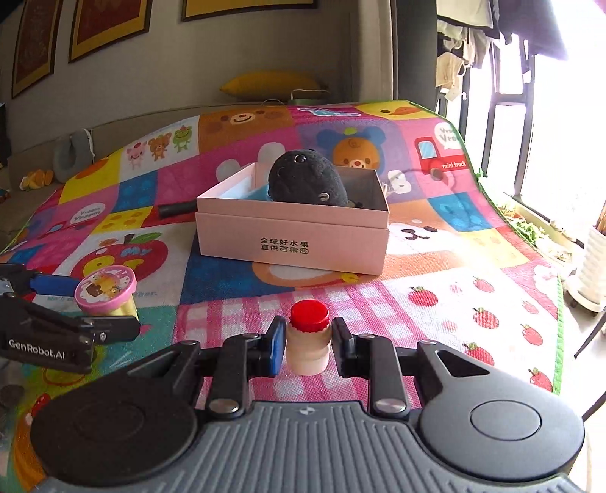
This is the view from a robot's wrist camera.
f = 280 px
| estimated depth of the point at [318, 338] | 0.124 meters |
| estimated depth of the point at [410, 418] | 0.054 meters |
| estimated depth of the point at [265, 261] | 0.288 meters |
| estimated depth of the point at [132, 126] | 1.056 meters |
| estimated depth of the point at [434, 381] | 0.066 meters |
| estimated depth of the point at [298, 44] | 1.047 meters |
